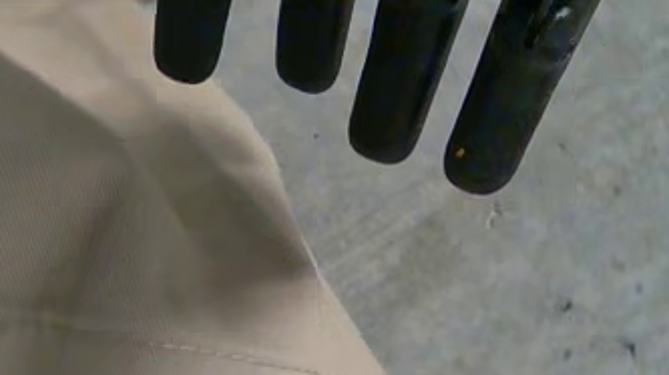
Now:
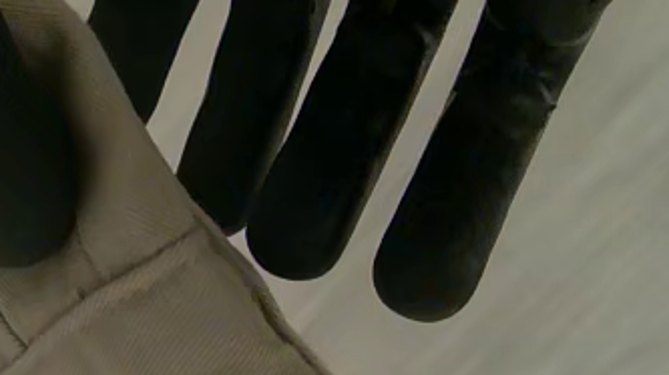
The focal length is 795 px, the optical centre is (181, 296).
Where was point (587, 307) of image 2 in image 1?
out of view
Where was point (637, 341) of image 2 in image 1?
out of view
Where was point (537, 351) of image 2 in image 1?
out of view
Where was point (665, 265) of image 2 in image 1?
out of view
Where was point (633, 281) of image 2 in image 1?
out of view
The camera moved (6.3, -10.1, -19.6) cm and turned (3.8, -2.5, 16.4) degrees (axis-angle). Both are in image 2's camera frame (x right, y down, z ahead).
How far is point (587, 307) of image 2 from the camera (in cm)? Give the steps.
In image 1: out of view, so can't triangulate
Depth by eye ≈ 57.1 cm
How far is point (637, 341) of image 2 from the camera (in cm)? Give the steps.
In image 1: out of view, so can't triangulate
Depth by eye ≈ 55.3 cm
